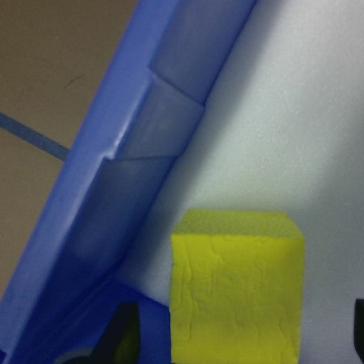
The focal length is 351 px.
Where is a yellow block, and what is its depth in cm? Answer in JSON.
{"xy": [237, 291], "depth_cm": 15.4}
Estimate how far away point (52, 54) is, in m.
0.24
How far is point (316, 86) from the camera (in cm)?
20.3
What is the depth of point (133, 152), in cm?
12.4
